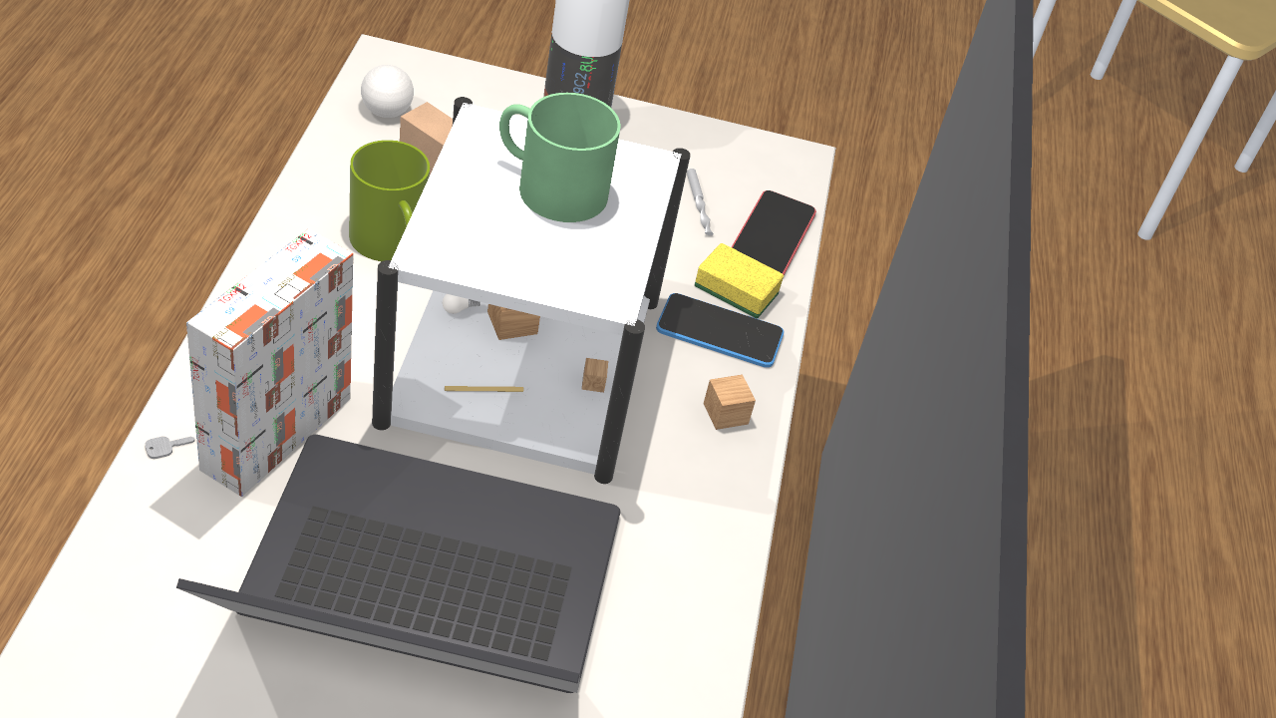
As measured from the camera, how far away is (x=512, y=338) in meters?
1.71

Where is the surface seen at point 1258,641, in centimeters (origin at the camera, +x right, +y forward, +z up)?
(96.1, 237.3, -43.7)

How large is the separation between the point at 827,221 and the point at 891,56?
2.014 ft

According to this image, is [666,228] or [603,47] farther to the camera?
[603,47]

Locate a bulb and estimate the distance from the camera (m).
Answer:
(458, 303), 1.707 m

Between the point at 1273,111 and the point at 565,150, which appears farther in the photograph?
the point at 1273,111

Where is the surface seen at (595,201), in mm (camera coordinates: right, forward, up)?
(-42, 1536, 157)

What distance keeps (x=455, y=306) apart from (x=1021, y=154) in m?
0.63

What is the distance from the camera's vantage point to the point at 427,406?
63.87 inches

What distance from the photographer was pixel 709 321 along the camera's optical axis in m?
1.79

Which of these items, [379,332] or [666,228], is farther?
[666,228]

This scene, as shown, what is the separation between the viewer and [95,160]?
2738 mm

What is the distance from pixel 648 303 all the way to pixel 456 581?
17.83 inches

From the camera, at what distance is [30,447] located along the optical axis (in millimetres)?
2282

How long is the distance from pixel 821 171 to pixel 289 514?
2.896 feet

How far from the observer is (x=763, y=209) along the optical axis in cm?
194.3

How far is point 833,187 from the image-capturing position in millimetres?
2998

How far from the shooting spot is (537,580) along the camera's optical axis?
149.3 centimetres
